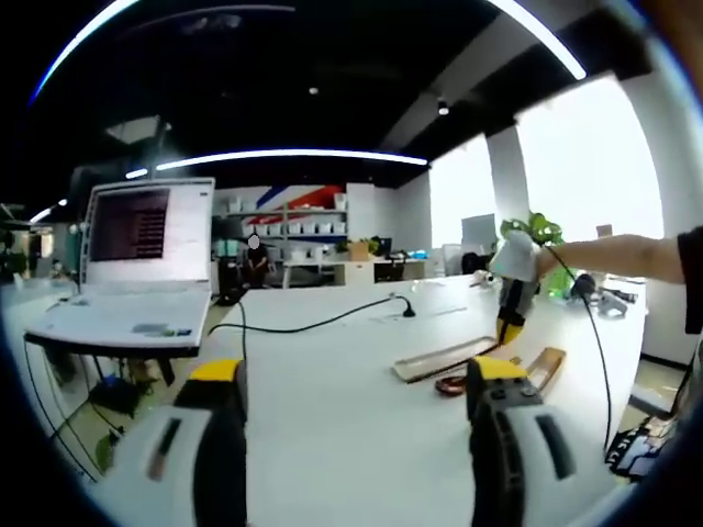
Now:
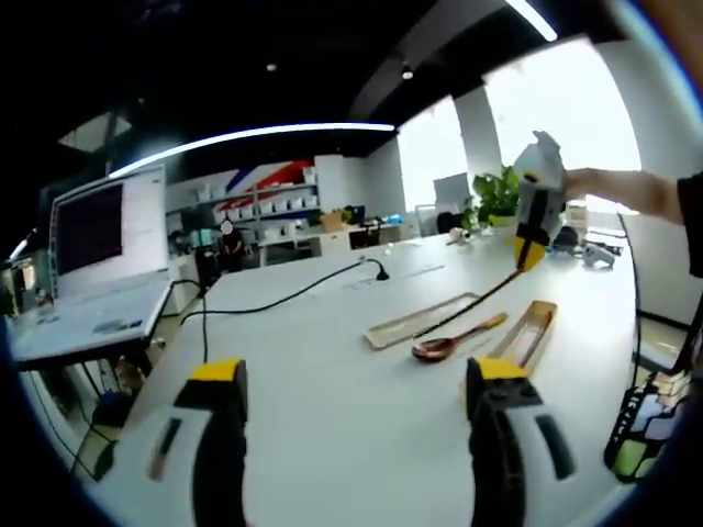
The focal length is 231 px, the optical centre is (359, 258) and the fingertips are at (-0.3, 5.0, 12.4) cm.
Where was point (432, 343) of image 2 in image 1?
[451, 380]
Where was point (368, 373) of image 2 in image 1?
[388, 403]
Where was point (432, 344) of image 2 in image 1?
[451, 380]
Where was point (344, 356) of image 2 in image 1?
[368, 385]
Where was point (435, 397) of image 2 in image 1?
[449, 427]
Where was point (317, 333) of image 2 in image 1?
[348, 361]
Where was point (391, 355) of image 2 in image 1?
[413, 387]
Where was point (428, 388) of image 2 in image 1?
[443, 420]
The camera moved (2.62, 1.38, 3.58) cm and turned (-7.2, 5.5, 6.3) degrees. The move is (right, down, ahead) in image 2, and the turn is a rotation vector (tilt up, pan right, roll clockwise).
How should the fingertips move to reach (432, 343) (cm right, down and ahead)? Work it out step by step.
Match in image 1: (451, 380)
Lens distortion: too large to triangulate
Depth by eye ~ 26.6 cm
Right of the camera ~ 9.2 cm
Down from the camera ~ 10.7 cm
From the fingertips = (right, down, depth) - fingertips = (9.2, 10.7, 26.6) - (-0.3, 5.0, 12.4) = (9.5, 5.7, 14.2) cm
Would the fingertips close on that exact spot? no
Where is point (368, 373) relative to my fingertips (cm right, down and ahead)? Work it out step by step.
Match in image 1: (388, 403)
Lens distortion: too large to triangulate
Depth by eye ~ 24.4 cm
Right of the camera ~ 1.1 cm
Down from the camera ~ 13.4 cm
From the fingertips = (right, down, depth) - fingertips = (1.1, 13.4, 24.4) - (-0.3, 5.0, 12.4) = (1.4, 8.4, 12.0) cm
Would the fingertips close on that exact spot? no
